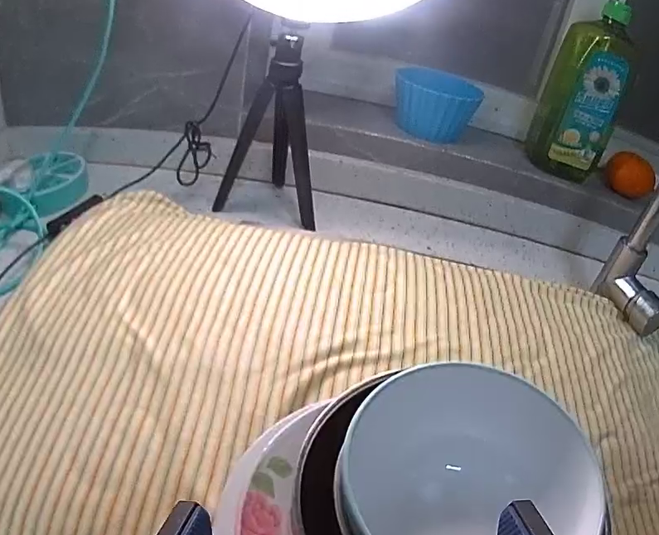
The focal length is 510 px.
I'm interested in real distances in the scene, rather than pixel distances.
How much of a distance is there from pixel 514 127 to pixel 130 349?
577 mm

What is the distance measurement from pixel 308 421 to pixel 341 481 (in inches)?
3.70

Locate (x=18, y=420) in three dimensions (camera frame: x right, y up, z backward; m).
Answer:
(-0.214, -0.092, -0.289)

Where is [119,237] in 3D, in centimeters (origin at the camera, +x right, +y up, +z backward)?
(-19.5, 3.5, -45.1)

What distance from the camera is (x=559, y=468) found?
18.4cm

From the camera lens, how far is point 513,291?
0.48m

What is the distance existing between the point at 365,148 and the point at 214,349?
1.119 feet

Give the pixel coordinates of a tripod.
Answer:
[283, 140]

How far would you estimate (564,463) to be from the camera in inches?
7.27

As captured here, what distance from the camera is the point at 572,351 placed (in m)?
0.42

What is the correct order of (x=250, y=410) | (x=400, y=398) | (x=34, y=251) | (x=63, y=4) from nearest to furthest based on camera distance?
(x=400, y=398)
(x=250, y=410)
(x=34, y=251)
(x=63, y=4)

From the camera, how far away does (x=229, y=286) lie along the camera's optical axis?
0.42m

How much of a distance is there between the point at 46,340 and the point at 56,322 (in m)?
0.02

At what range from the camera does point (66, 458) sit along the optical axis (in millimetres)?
275

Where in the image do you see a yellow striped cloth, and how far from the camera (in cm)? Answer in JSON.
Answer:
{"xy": [167, 355], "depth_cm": 34.8}

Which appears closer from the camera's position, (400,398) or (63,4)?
(400,398)

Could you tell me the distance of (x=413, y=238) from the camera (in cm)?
58.0

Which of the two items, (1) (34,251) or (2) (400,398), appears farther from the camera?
(1) (34,251)

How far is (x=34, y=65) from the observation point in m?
0.56
